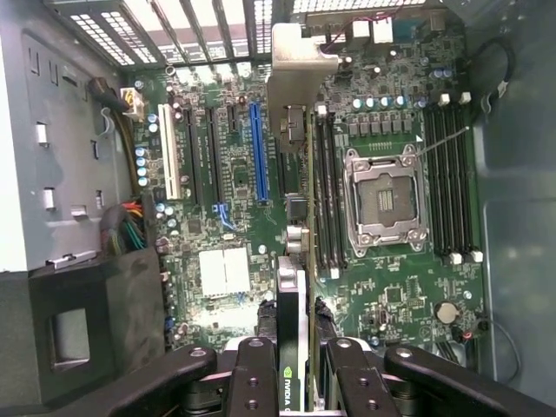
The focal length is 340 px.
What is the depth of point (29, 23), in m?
0.20
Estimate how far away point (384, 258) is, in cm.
32.8
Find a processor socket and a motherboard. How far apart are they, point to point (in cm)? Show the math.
Processor socket: at (385, 195), depth ≈ 32.4 cm
Motherboard: at (398, 254), depth ≈ 32.9 cm
Difference across the image ≈ 5.8 cm
Depth difference = 32.9 - 32.4 = 0.5 cm
Straight-line distance = √(difference across the image² + depth difference²) = √(5.8² + 0.5²) = 5.8 cm
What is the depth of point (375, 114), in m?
0.32
